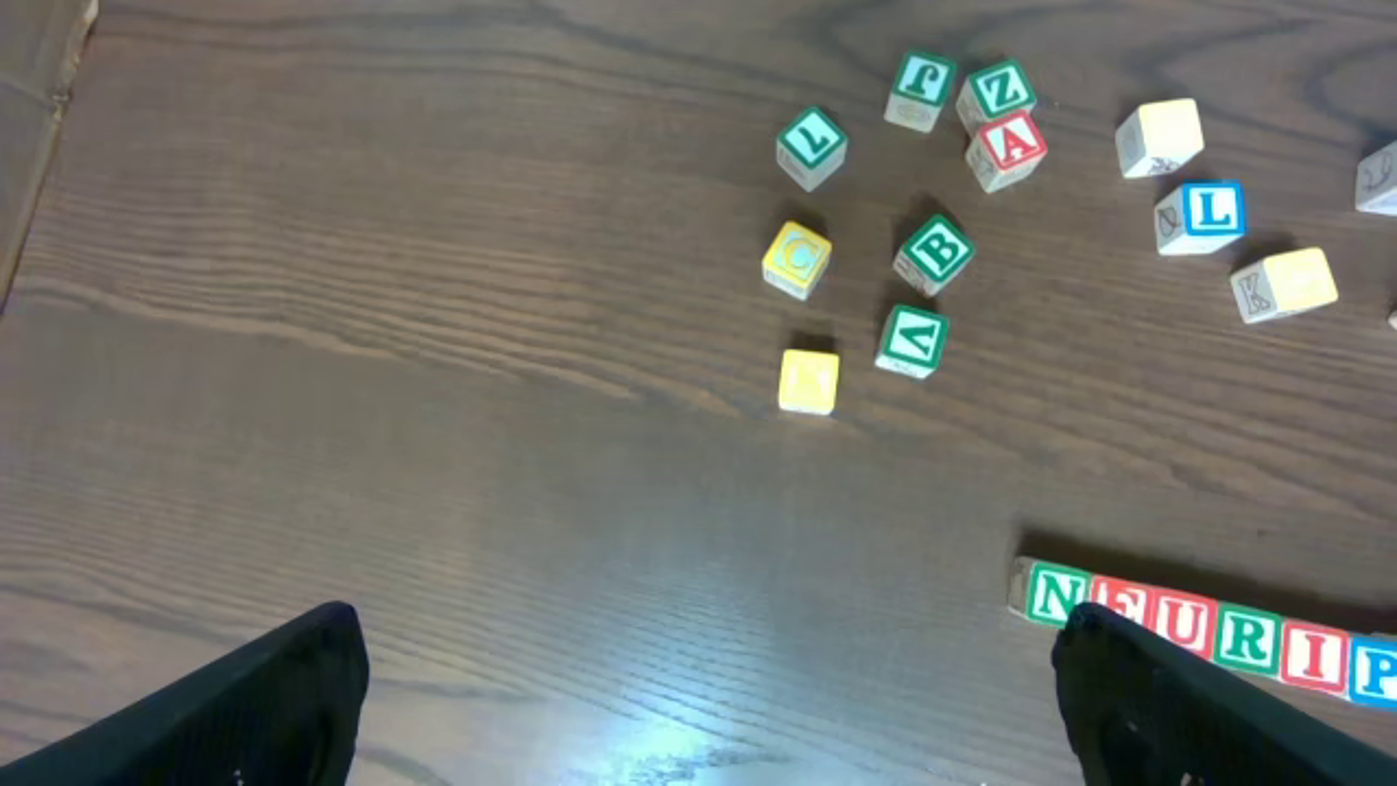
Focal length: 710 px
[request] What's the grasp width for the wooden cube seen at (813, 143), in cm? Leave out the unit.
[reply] 3.8
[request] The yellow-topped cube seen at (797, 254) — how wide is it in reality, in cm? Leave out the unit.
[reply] 3.3
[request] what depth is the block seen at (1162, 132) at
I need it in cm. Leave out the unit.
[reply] 38.5
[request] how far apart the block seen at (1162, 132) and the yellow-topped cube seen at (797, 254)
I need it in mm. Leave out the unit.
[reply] 210
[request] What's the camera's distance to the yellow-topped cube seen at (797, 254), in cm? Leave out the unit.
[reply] 39.8
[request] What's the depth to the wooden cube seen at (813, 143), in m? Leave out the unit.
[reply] 0.406
